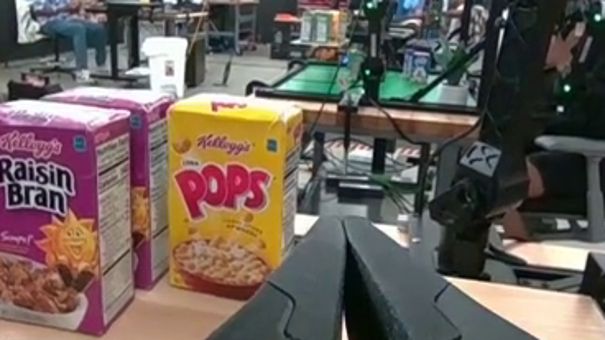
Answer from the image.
Give me the range from the camera to the spot at pixel (81, 307).
A) 30 cm
B) 18 cm
-> A
is the camera less than 300 cm away from the spot at pixel (56, 22)
A) No
B) Yes
-> A
Give the depth of the spot at pixel (260, 41) relative to the camera.
A) 509 cm
B) 1086 cm
-> A
Estimate depth: the spot at pixel (76, 176).
A) 15 cm
B) 27 cm
-> B
From the camera, how far is the spot at pixel (275, 45)?
A) 505 cm
B) 970 cm
-> A
how far is the spot at pixel (76, 176) from the spot at pixel (546, 148) in real life
A) 1090 cm
B) 563 cm
C) 291 cm
D) 150 cm
-> D
Give me the range from the camera to the spot at pixel (461, 229).
A) 19 cm
B) 35 cm
C) 115 cm
D) 63 cm
-> D
Compute the depth of the spot at pixel (546, 148) in camera coordinates.
A) 265 cm
B) 51 cm
C) 88 cm
D) 153 cm
-> D
